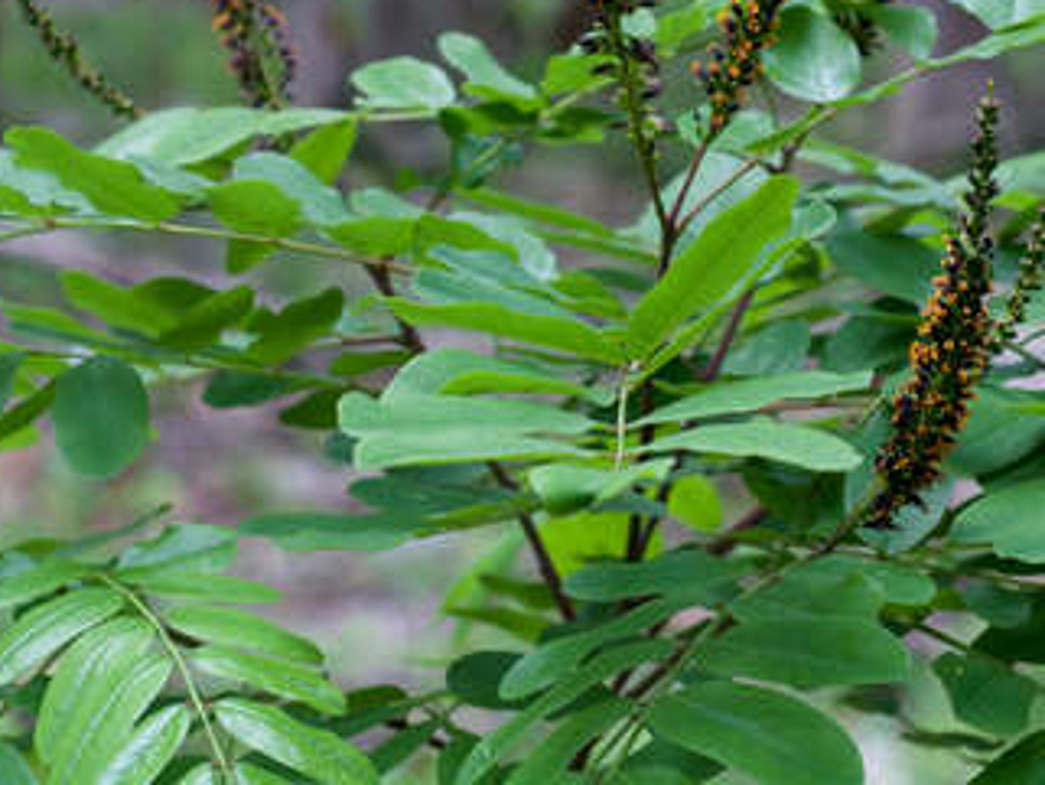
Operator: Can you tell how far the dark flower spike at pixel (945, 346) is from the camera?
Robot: 405 mm
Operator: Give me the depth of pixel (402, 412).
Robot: 390 mm
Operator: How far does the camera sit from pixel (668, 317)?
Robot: 426 mm
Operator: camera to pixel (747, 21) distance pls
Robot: 454 mm
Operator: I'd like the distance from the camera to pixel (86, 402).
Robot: 509 mm
